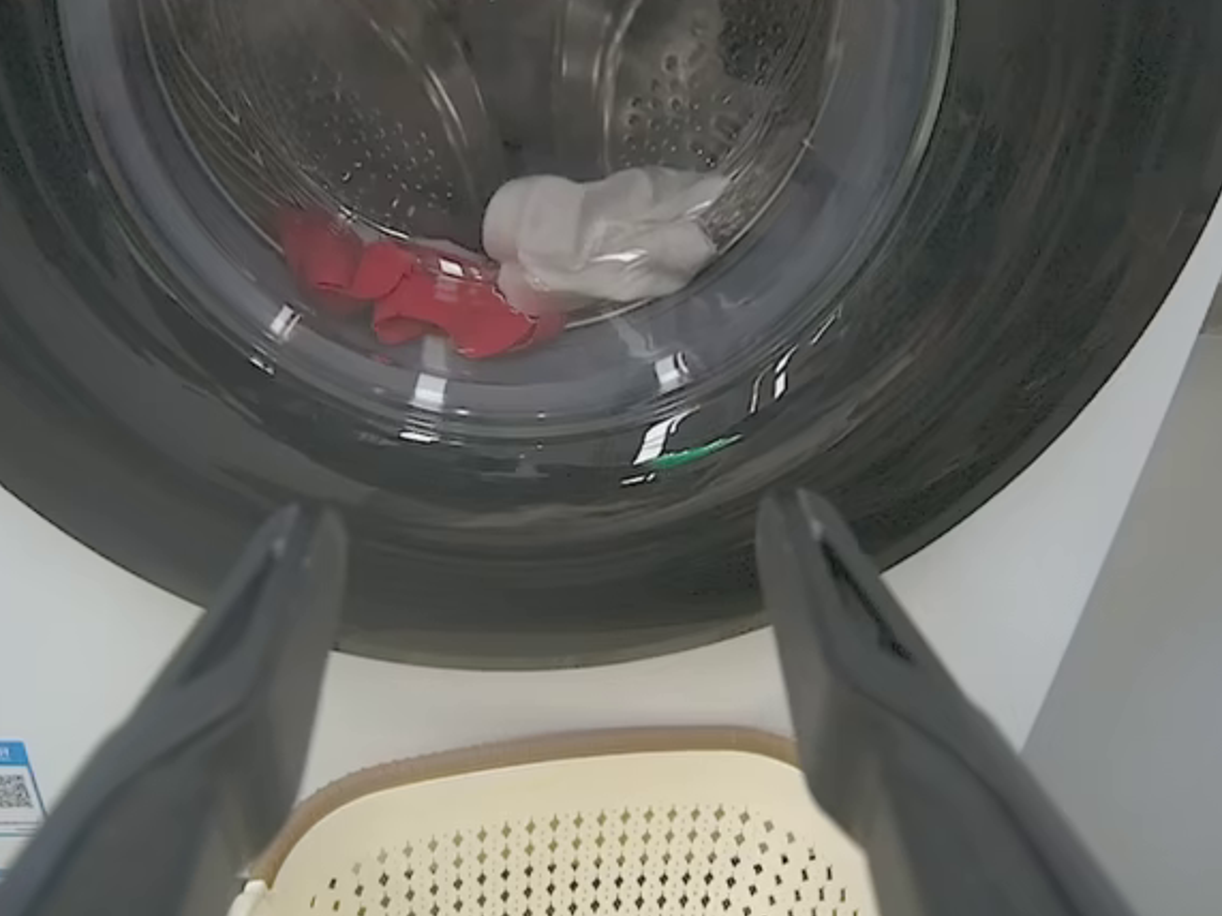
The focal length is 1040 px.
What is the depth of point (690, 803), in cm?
50.2
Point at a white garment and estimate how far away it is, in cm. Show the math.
Pixel: (598, 240)
Opposite edges: (487, 247), (704, 232)
Size in the image = √((704 - 487)² + (247 - 232)²) = 218 px
True size ≈ 9.7 cm
Depth = focal length × true size / size in the image = 1040 × 9.7 / 218 = 46.3 cm
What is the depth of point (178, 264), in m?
0.373
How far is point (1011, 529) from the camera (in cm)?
45.6
